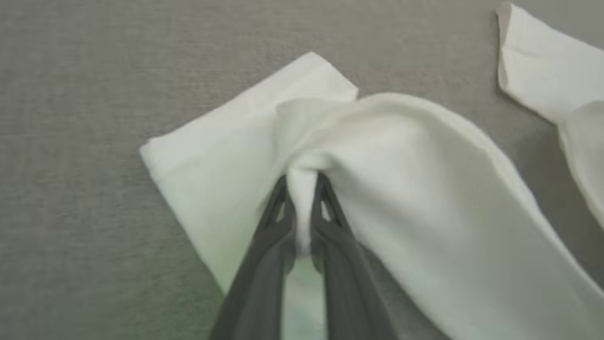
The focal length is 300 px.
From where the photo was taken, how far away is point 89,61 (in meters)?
0.136

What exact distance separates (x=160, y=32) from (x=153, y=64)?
22 mm

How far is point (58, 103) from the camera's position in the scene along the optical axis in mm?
125

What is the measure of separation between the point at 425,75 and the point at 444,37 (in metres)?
0.045

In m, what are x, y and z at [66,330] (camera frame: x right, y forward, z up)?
(-0.080, 0.098, -0.055)

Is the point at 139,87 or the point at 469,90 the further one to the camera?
the point at 469,90

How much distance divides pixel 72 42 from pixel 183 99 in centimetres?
6.3

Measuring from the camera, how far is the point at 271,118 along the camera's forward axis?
0.469 ft

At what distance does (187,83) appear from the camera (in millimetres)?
143

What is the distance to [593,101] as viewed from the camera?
19.5 centimetres

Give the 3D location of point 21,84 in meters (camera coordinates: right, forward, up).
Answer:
(-0.124, 0.124, 0.038)

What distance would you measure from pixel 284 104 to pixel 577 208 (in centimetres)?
18.0

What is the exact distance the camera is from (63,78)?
0.130 metres

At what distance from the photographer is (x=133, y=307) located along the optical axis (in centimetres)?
10.5

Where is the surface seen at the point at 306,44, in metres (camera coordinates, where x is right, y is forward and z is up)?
(0.003, 0.172, 0.073)

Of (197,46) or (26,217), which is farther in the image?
(197,46)

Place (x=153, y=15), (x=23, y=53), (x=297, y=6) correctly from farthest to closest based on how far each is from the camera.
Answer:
1. (x=297, y=6)
2. (x=153, y=15)
3. (x=23, y=53)

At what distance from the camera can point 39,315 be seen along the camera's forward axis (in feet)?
0.318

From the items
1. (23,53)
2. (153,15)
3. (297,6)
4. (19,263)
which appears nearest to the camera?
(19,263)

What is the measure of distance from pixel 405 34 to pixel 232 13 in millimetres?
112

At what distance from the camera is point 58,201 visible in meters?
0.111

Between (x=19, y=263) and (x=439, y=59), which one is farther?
(x=439, y=59)

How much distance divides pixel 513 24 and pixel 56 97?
0.997ft
